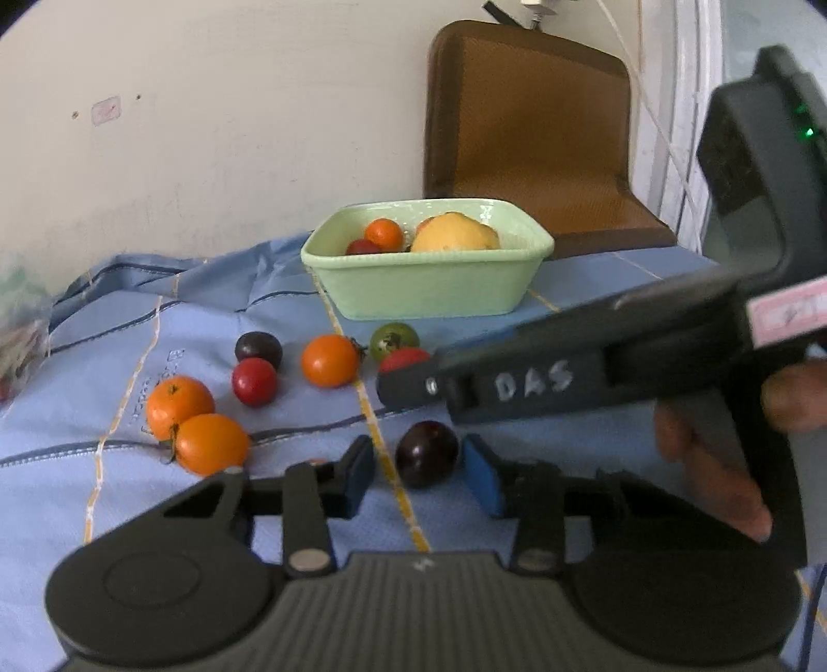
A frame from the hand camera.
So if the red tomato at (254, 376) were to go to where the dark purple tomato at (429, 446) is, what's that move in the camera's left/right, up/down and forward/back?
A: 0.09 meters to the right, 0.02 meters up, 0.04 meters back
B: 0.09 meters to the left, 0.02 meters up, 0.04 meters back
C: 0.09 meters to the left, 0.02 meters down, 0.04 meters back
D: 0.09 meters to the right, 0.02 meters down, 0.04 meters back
D: 0.09 meters to the right, 0.02 meters down, 0.04 meters back
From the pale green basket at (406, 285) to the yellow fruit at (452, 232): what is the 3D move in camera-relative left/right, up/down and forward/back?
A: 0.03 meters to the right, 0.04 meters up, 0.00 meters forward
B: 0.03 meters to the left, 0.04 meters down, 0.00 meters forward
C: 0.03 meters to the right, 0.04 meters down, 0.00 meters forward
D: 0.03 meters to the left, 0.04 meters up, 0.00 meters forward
A: 0.03 meters to the right, 0.04 meters up, 0.00 meters forward
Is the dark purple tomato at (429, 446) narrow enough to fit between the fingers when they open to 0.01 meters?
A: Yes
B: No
B: No
